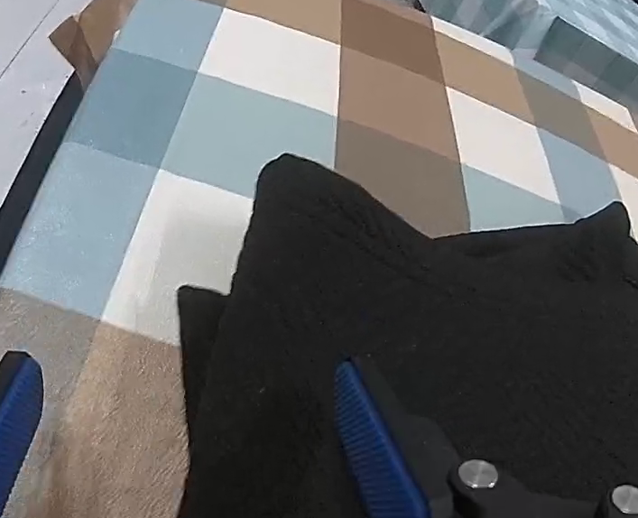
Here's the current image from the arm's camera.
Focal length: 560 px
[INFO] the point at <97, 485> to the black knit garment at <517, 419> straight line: 5.4in
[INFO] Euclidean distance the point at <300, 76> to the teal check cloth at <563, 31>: 32.4in
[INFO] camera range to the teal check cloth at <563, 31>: 34.2in
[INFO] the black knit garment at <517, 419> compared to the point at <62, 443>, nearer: The point at <62, 443>
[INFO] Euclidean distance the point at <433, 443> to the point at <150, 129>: 6.5in
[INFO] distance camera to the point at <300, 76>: 10.1in
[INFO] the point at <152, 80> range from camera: 8.7in
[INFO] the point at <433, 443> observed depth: 3.6in
